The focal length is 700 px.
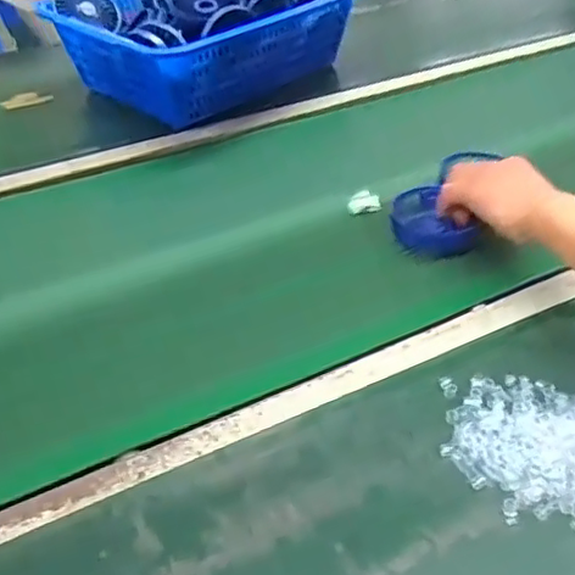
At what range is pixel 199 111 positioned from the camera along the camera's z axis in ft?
2.754

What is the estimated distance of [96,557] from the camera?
1.412 ft

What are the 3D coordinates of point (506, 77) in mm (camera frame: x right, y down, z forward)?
(360, -345, 1147)

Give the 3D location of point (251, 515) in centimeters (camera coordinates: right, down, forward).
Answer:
(-2.3, 14.8, 44.9)

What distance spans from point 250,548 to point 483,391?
0.211m

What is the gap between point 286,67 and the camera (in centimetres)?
92.7

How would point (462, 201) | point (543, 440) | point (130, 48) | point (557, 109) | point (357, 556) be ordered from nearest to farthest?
point (357, 556) < point (543, 440) < point (462, 201) < point (130, 48) < point (557, 109)

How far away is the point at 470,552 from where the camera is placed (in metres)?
0.432

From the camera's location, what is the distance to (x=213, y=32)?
824mm

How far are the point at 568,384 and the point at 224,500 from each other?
277 millimetres

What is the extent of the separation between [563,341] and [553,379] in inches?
1.71

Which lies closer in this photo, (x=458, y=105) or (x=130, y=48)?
(x=130, y=48)

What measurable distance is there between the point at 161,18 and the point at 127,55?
2.46 inches

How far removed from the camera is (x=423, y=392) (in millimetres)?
522

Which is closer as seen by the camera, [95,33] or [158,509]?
[158,509]

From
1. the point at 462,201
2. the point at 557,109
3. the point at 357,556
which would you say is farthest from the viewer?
the point at 557,109

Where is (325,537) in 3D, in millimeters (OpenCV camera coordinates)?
(24, 159, 439)

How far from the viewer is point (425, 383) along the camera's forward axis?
1.736 ft

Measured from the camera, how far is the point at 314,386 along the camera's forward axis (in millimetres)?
542

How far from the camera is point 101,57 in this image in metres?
0.833

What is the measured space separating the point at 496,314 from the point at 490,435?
0.136 meters

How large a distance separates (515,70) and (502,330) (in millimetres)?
712

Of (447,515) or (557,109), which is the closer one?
(447,515)
